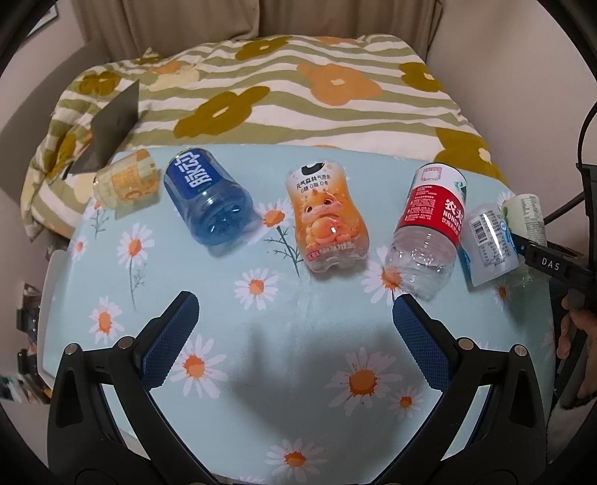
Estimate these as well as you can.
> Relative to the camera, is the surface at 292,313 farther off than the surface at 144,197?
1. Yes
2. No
2
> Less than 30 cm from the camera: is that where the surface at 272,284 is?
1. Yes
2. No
1
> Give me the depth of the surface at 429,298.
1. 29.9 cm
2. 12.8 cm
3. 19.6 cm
3
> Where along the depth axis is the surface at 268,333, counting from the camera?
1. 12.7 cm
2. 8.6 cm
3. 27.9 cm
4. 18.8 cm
4
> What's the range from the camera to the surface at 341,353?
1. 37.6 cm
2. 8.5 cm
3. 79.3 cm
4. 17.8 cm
4
